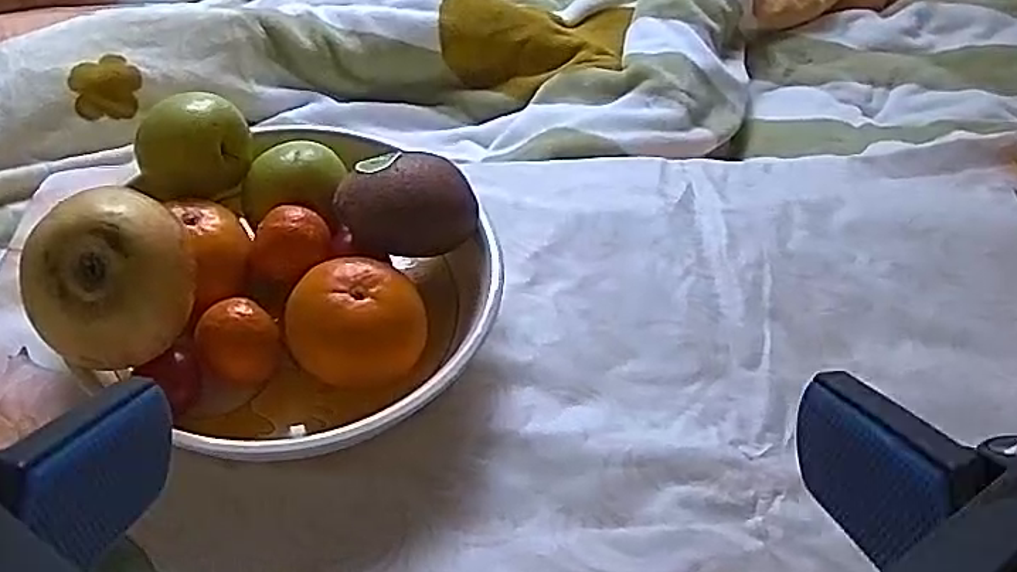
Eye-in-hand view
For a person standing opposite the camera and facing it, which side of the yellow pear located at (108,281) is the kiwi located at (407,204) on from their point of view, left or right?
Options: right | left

left

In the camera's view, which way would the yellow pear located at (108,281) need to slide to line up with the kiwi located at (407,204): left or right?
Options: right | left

right

